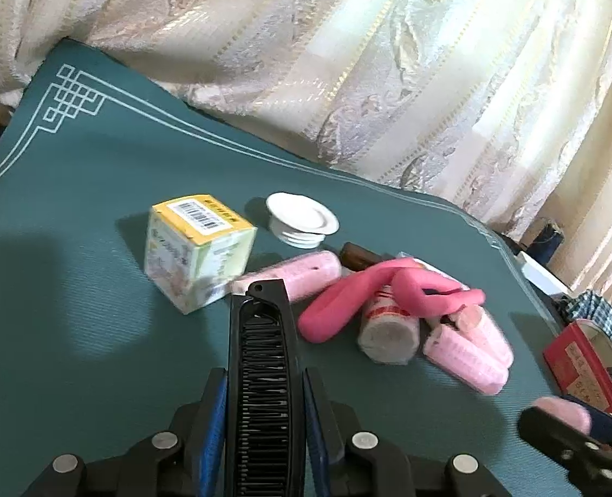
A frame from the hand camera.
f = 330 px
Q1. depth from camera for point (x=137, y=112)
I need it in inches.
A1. 13.7 in

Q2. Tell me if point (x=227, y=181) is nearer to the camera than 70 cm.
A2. yes

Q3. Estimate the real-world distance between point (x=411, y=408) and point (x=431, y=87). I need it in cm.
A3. 39.4 cm

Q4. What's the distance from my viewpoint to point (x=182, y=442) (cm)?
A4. 7.0 cm

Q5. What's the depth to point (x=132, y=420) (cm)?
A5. 12.0 cm

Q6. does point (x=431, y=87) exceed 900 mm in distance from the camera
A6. no

